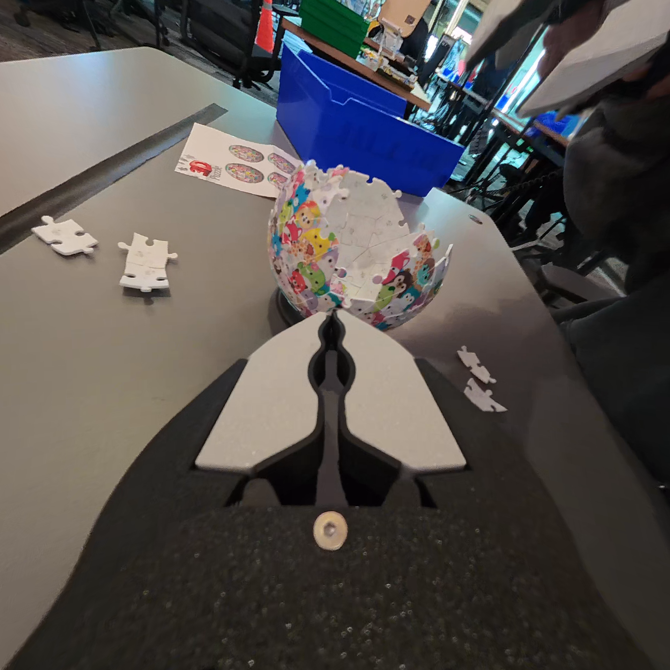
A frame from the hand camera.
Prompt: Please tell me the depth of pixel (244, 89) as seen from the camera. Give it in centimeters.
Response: ~265.2 cm

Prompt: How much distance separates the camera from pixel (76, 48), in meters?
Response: ~1.862 m

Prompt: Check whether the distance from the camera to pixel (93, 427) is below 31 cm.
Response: yes

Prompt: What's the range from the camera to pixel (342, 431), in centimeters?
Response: ~7.2 cm

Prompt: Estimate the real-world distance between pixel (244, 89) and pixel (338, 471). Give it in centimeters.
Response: ~355.3 cm

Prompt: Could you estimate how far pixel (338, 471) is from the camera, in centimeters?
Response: ~17.1 cm

